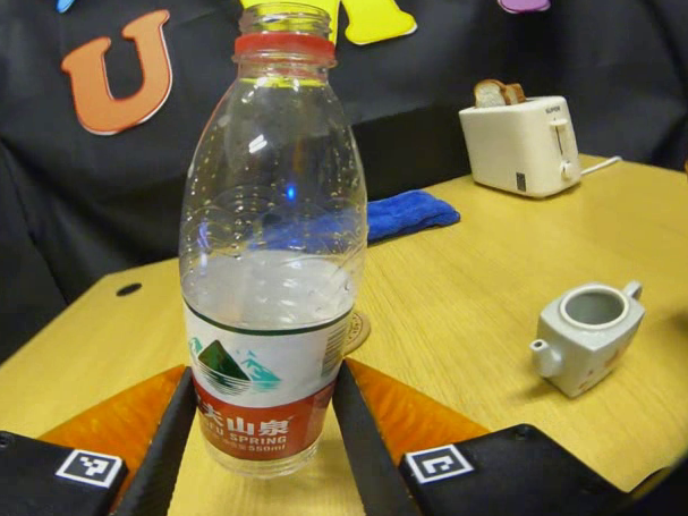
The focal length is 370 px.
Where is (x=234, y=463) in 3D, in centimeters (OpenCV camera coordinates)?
(-4.3, 10.7, 13.5)

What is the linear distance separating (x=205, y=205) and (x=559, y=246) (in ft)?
1.322

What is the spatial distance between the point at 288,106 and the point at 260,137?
0.045 ft

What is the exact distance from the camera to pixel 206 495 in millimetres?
172

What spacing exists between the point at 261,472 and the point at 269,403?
61mm

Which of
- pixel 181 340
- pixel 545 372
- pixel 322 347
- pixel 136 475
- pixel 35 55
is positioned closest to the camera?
pixel 136 475

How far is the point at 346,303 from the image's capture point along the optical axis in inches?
4.54

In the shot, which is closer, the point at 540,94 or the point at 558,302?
the point at 558,302

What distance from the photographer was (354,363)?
15.0cm

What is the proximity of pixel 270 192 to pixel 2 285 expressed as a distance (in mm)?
842

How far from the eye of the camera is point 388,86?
0.591 metres

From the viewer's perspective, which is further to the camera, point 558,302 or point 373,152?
point 373,152

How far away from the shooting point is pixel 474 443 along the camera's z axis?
85mm

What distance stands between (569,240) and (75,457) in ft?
1.529

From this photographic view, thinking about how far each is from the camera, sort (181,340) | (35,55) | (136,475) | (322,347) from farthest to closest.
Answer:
(35,55) → (181,340) → (322,347) → (136,475)

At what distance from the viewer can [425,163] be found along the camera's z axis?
66.2 cm

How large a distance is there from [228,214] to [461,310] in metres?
0.278

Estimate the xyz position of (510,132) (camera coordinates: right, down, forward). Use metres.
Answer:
(0.252, -0.194, 0.460)

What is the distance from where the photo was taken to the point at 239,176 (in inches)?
3.58

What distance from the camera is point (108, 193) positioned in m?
0.628

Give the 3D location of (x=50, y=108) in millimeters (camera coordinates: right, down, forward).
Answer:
(-650, -379, 551)

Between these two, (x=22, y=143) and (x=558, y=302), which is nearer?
(x=558, y=302)

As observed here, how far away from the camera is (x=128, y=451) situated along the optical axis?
0.257ft
